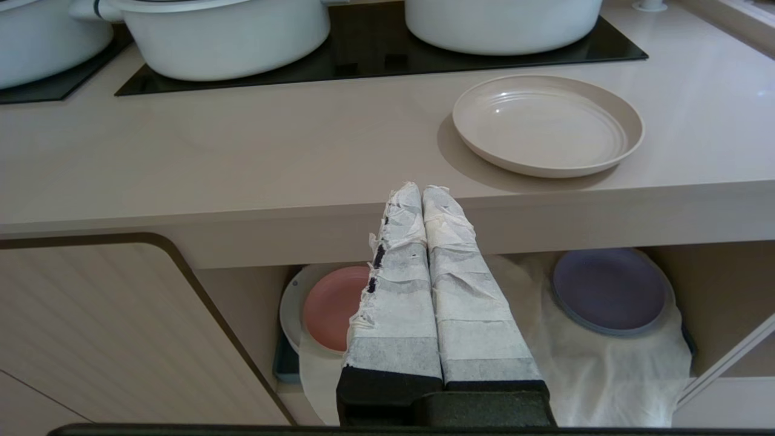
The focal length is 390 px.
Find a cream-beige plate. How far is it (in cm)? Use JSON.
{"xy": [550, 126], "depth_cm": 46.1}
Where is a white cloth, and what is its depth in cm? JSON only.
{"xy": [614, 377], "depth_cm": 71.2}
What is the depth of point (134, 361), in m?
0.611
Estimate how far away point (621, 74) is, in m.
0.550
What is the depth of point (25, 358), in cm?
59.8
